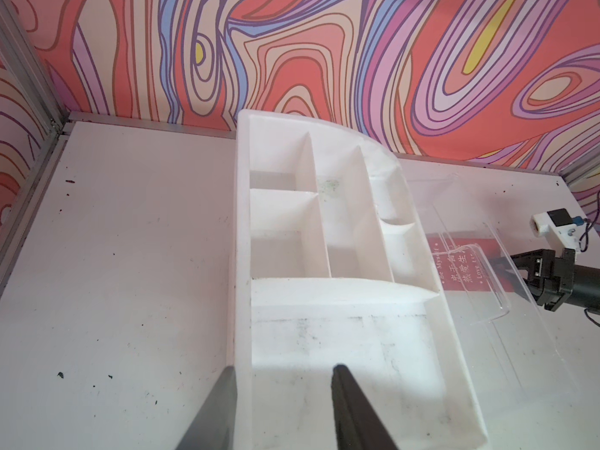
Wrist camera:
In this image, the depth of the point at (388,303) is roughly 24 centimeters.
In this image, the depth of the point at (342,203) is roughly 28 centimeters.
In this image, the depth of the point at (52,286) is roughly 36 centimeters.
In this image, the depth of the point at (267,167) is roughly 27 centimeters.
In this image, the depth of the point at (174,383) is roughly 35 centimeters.
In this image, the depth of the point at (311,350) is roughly 21 centimeters.
